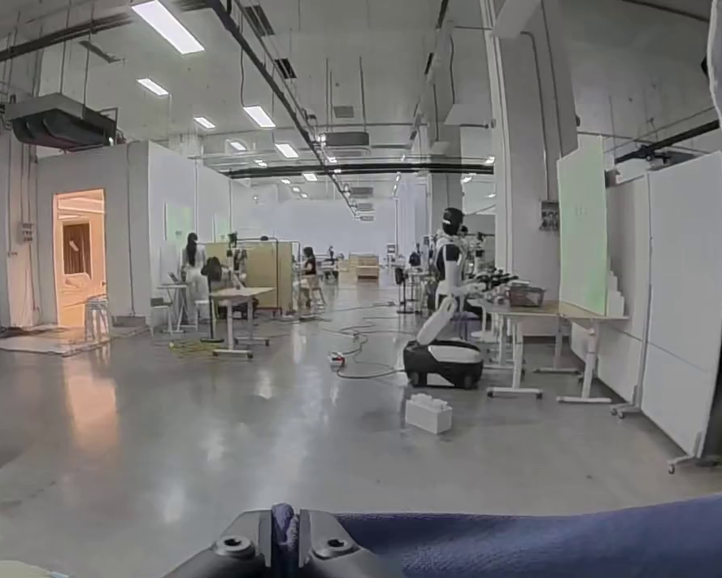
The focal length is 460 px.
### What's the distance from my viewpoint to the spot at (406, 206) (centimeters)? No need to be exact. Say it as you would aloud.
seven hundred seven centimetres

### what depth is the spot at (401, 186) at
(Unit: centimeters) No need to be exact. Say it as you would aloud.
seven hundred six centimetres

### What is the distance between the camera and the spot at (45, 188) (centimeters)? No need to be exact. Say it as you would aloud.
six hundred twenty-one centimetres

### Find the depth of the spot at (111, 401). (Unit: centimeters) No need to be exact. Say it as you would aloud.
three hundred forty centimetres

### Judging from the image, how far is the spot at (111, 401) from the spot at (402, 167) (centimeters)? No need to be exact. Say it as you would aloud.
five hundred thirty-two centimetres

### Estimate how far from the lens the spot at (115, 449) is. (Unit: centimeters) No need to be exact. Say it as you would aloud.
two hundred fifty-three centimetres

